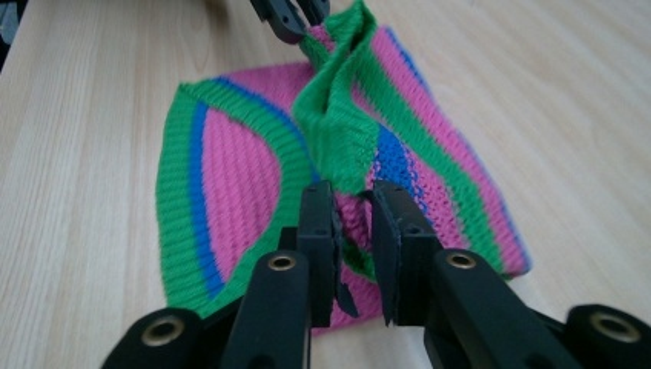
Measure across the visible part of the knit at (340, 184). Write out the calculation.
Physical size ≈ 16.2 cm
Edges: (161, 270), (455, 129)
Size in pixels = √((455 − 161)² + (270 − 129)²) = 326 px
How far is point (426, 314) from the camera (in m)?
0.076
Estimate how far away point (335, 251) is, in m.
0.080
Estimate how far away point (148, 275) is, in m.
0.149
